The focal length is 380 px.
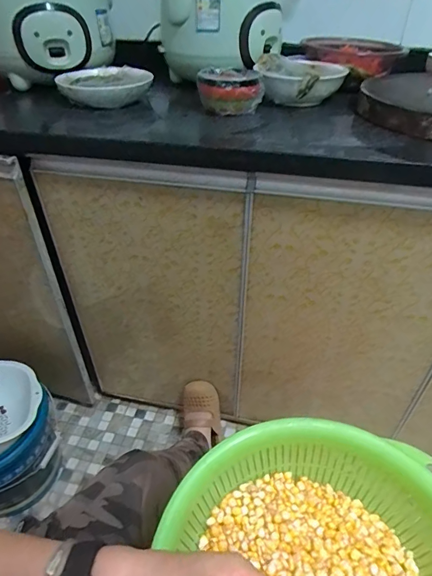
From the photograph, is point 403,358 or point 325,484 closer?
point 325,484

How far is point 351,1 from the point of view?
0.858m

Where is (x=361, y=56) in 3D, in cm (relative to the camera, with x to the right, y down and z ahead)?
(30.9, -49.3, 81.0)

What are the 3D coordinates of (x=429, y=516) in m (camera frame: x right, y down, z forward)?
(0.218, 0.234, 0.389)

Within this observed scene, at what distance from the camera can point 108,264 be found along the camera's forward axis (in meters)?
0.822

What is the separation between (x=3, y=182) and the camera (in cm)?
72.1

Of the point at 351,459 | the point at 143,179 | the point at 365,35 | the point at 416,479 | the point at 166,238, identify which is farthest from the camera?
the point at 365,35

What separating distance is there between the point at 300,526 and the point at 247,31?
0.805 m

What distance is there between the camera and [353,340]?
2.554 feet

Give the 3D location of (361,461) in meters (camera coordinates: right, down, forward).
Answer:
(0.165, 0.196, 0.431)

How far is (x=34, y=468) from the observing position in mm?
872

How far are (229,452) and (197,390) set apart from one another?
56.0 centimetres

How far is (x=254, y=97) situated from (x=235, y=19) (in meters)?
0.200

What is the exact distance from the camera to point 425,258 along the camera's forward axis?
24.83 inches

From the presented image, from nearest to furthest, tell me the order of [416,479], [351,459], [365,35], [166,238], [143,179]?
1. [416,479]
2. [351,459]
3. [143,179]
4. [166,238]
5. [365,35]

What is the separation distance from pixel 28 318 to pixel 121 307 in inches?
9.96

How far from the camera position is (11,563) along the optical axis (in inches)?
11.92

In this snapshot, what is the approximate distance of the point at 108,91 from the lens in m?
0.723

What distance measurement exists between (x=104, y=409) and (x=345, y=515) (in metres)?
0.872

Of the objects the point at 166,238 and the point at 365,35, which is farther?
the point at 365,35

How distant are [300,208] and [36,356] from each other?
0.840 m

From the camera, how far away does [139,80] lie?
72.4 cm

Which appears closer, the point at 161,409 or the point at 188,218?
the point at 188,218
